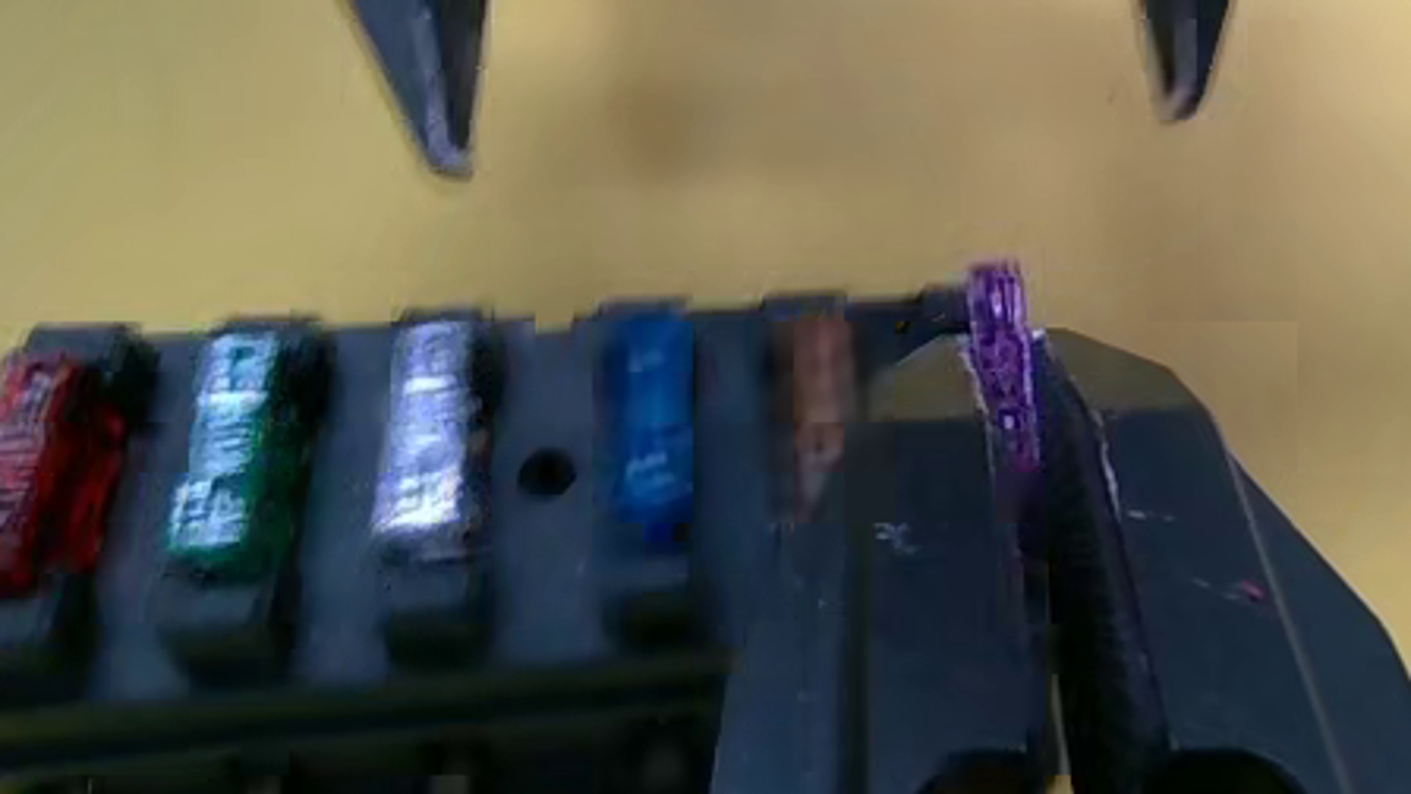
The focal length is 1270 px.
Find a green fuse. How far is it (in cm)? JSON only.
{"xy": [234, 521], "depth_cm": 10.1}
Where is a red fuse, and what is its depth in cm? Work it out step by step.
Location: (51, 458)
Edges: (12, 593), (78, 360)
Size in the image = √((78 - 12)² + (593 - 360)²) = 242 px
Physical size ≈ 2.1 cm
Depth = focal length × physical size / size in the image = 1270 × 2.1 / 242 = 11.0 cm
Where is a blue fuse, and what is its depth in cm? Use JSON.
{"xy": [653, 351], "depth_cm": 11.1}
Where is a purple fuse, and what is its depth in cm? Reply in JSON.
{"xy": [996, 300], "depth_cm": 10.8}
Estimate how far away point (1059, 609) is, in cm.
7.9
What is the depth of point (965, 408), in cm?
8.4
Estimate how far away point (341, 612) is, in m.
0.105
